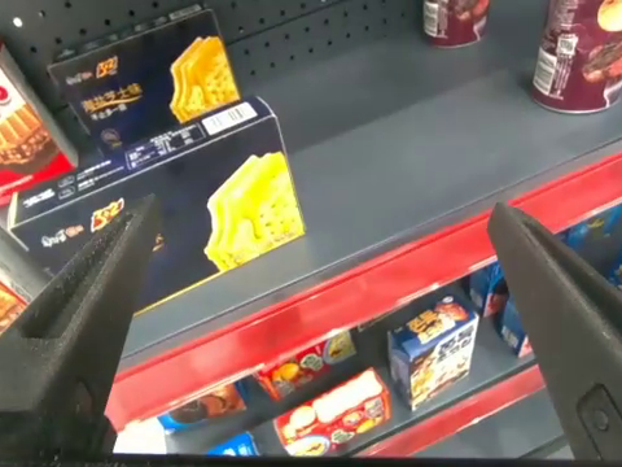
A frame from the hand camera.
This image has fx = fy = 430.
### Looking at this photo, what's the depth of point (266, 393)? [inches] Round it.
26 inches

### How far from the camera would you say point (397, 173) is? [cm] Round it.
37 centimeters

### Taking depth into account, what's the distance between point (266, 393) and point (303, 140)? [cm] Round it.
43 centimeters

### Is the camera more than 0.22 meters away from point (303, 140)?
yes

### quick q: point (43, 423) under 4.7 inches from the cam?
yes

